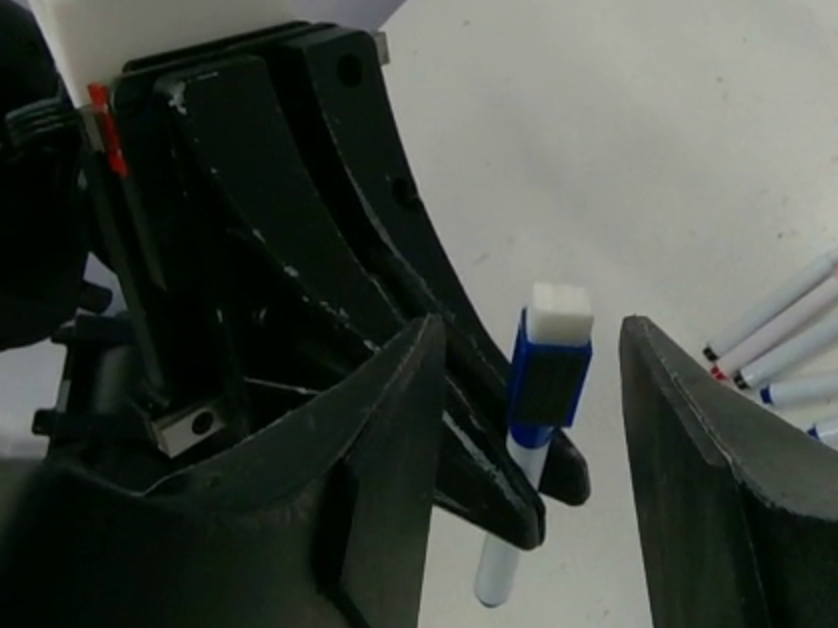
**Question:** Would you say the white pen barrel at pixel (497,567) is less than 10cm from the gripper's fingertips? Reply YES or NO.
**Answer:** YES

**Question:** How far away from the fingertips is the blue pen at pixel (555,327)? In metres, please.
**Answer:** Looks like 0.011m.

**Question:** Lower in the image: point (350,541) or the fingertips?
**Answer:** Point (350,541) is lower in the image.

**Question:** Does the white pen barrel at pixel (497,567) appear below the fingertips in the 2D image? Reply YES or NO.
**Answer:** YES.

